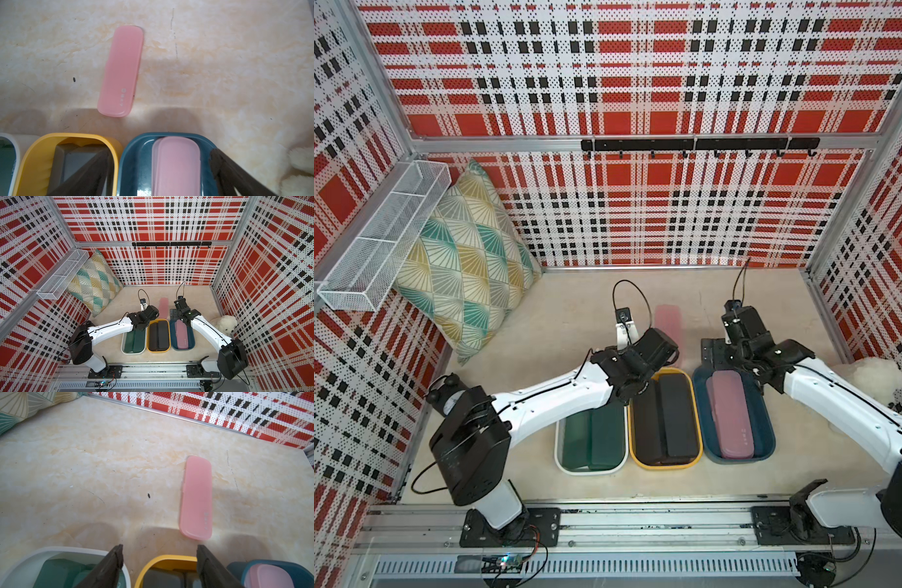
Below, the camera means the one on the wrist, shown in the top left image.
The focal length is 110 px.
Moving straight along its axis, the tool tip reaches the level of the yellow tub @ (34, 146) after 7cm.
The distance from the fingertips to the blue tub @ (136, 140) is 10cm.
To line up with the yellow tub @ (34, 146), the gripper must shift left.
